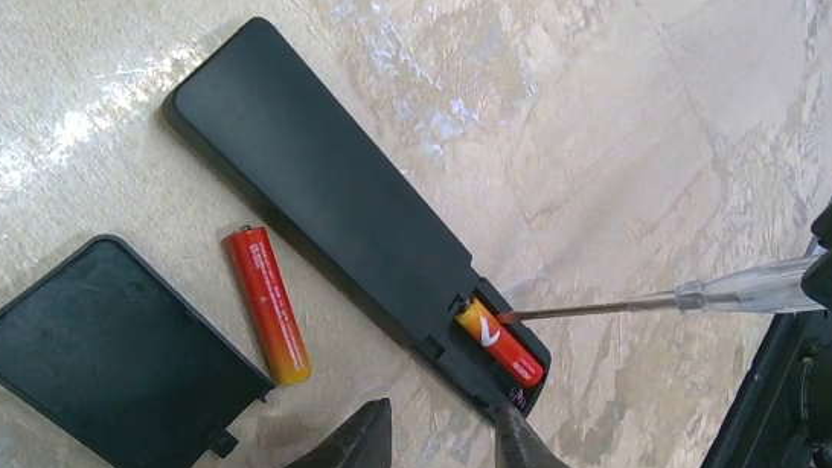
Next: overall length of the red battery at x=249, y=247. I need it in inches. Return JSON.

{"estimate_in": 1.7}

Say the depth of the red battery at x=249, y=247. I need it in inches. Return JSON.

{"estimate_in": 6.0}

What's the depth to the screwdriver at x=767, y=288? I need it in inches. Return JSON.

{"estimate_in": 5.6}

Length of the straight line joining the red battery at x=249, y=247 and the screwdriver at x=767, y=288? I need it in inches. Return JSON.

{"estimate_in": 5.1}

